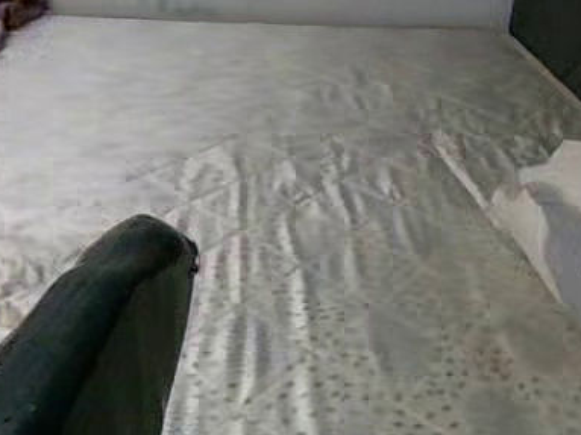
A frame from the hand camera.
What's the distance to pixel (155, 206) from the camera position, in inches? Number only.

32.1

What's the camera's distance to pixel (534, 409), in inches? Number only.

22.5

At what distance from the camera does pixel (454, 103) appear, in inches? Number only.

43.8

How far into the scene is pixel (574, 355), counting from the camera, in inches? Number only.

24.7

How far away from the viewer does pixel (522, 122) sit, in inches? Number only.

41.9

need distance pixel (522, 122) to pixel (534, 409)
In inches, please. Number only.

24.9

